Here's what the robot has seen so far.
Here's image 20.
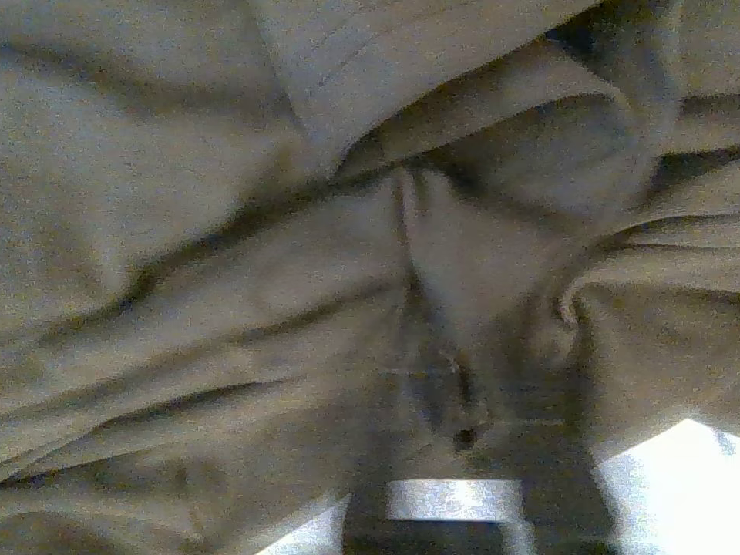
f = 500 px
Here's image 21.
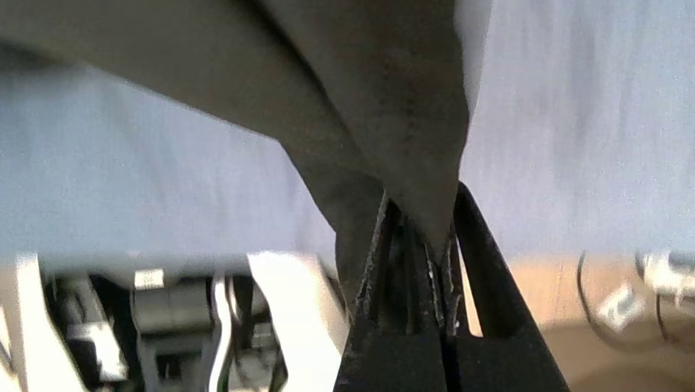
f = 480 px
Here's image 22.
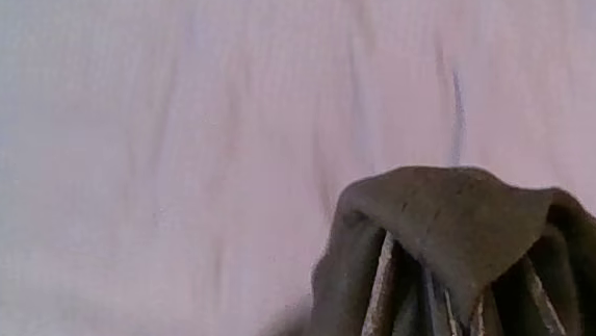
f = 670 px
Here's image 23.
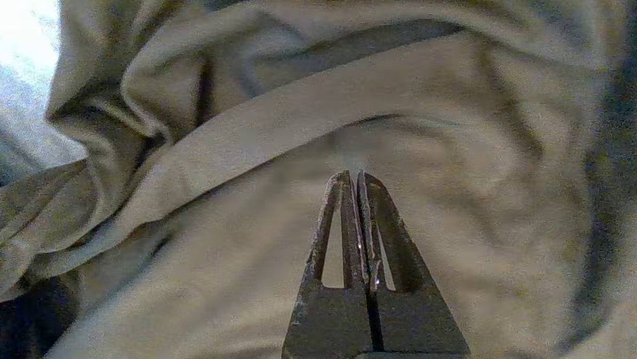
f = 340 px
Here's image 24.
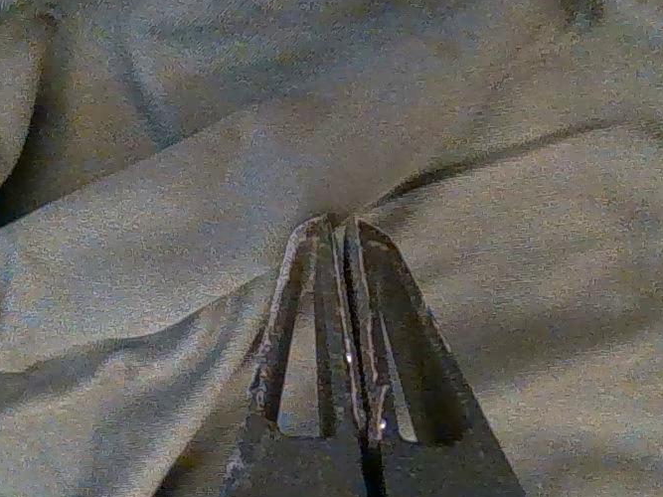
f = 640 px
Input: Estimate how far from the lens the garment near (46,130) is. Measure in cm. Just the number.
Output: 13.7
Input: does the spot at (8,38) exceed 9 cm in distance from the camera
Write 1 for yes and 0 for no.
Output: 1
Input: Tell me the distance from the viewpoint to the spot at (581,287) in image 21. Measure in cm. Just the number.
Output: 86.2
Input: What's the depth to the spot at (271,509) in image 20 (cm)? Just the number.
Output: 16.4
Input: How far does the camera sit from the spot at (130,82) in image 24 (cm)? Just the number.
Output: 13.1
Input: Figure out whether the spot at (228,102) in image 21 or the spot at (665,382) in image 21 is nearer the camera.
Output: spot at (228,102) in image 21
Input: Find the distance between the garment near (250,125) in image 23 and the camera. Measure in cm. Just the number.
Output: 13.8
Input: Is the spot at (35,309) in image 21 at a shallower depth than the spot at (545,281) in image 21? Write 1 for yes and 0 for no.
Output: 1
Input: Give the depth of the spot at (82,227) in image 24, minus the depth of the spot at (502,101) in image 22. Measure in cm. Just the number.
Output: -28.2
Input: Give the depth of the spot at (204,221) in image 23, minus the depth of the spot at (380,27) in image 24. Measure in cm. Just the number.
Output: 3.7
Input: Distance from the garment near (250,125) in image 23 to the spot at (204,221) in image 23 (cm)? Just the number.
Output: 5.2
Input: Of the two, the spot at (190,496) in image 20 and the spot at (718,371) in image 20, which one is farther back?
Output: spot at (190,496) in image 20
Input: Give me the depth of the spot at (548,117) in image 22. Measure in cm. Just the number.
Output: 40.6
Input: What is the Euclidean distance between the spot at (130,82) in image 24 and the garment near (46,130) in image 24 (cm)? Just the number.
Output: 2.3
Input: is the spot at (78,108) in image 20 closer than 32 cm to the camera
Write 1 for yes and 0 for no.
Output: 1
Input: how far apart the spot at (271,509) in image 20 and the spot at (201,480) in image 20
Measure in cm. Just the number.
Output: 2.5
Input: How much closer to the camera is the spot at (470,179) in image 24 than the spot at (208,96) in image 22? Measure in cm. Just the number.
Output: 33.6
